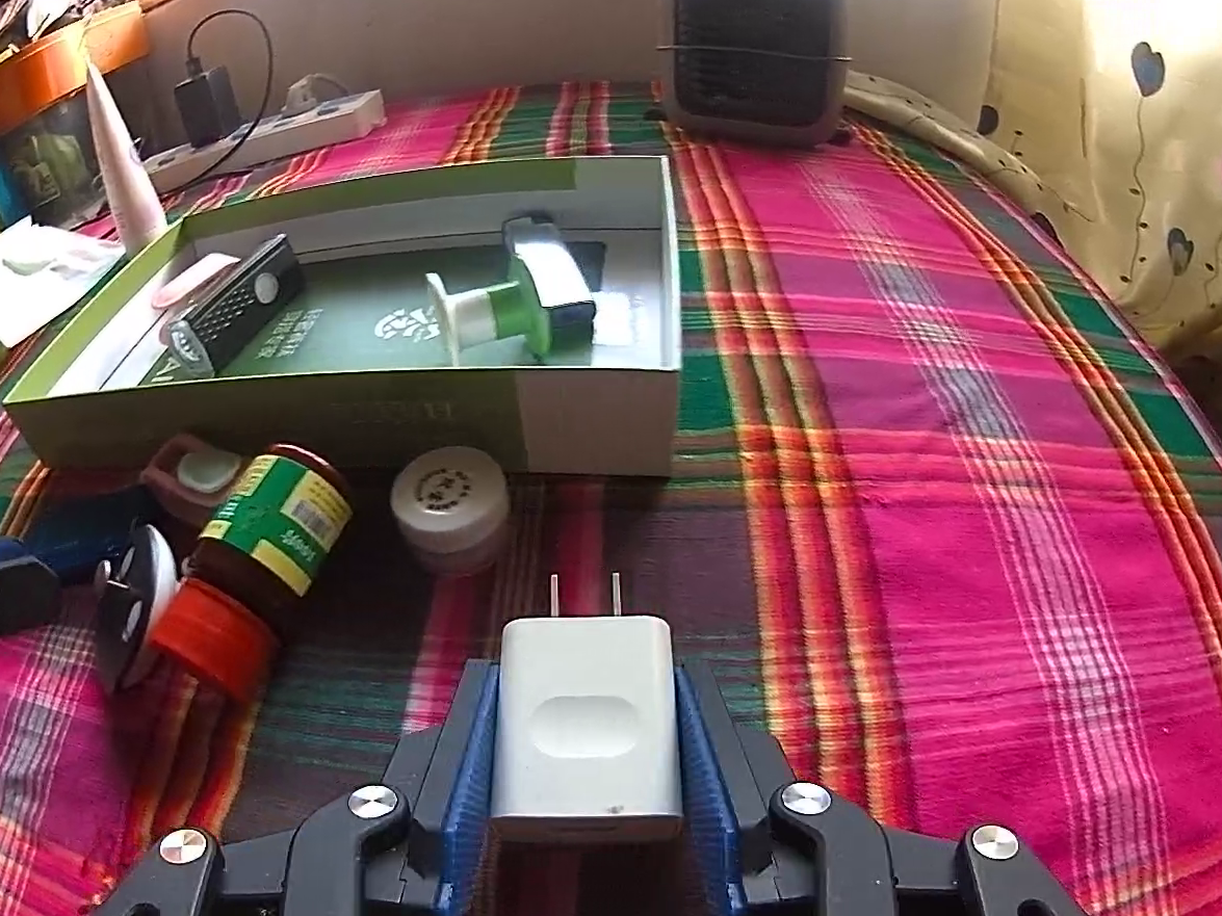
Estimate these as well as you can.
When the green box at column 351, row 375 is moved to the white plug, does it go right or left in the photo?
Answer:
right
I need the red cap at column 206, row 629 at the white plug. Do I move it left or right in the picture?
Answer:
right
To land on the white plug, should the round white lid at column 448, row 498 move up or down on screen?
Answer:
down
